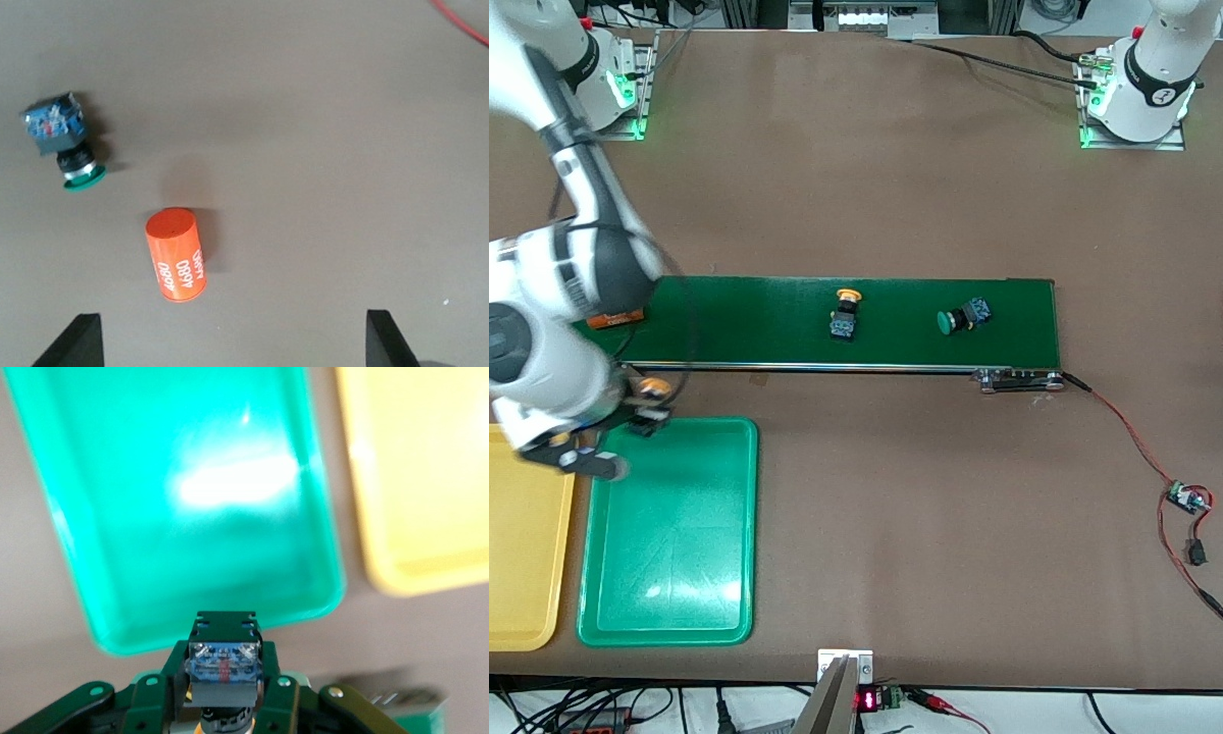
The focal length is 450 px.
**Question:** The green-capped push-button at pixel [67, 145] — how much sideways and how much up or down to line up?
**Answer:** Left: 15.2 cm, up: 5.1 cm.

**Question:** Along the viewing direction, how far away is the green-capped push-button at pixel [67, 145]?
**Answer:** 36.3 cm.

